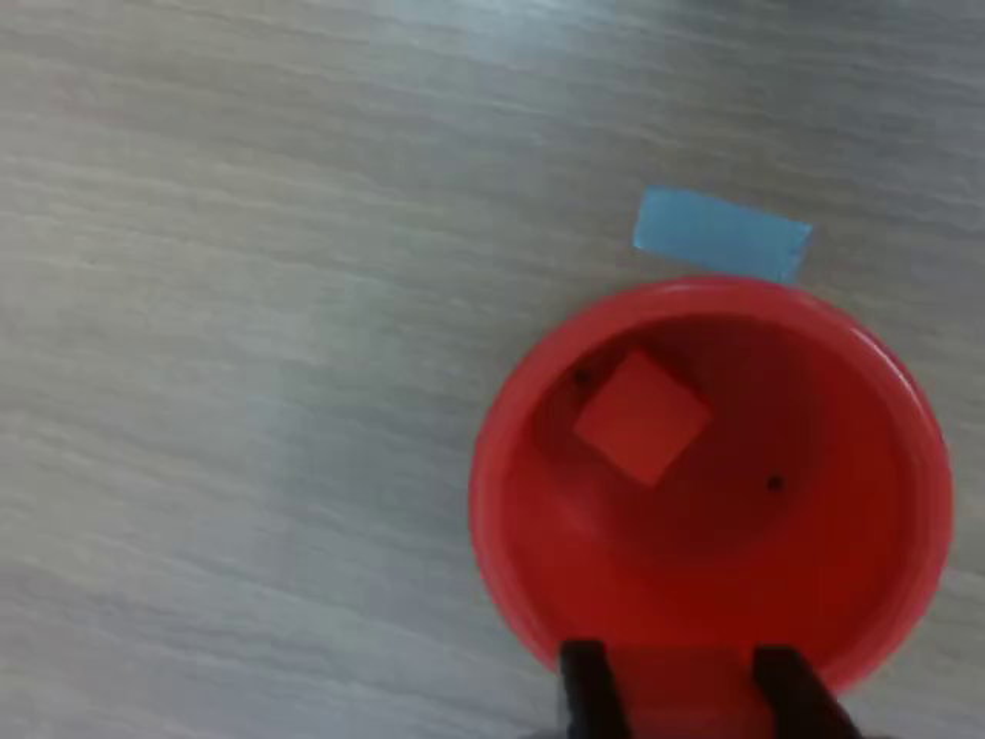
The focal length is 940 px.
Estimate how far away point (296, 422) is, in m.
0.276
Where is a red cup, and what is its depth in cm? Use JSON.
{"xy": [794, 527], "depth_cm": 24.5}
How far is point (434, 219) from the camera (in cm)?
25.9
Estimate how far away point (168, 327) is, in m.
0.275
